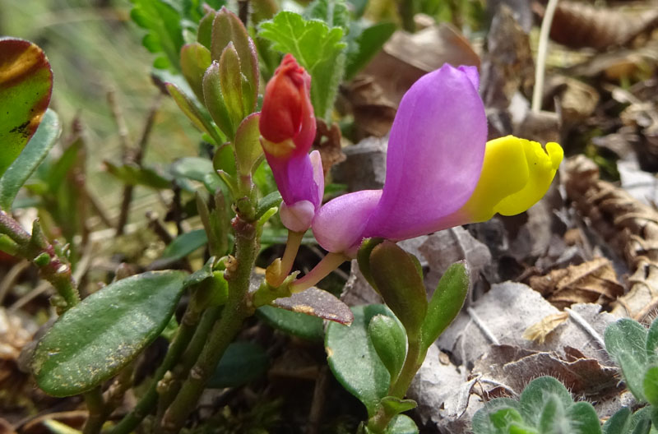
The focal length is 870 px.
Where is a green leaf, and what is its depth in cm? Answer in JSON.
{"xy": [104, 331], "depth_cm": 6.6}
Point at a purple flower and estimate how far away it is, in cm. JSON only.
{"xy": [438, 168], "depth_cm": 5.7}
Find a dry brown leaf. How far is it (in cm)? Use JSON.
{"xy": [580, 283], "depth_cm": 8.7}
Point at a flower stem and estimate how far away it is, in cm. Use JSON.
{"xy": [318, 272], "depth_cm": 6.3}
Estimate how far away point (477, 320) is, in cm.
8.3
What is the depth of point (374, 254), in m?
0.059
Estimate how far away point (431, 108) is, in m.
0.056
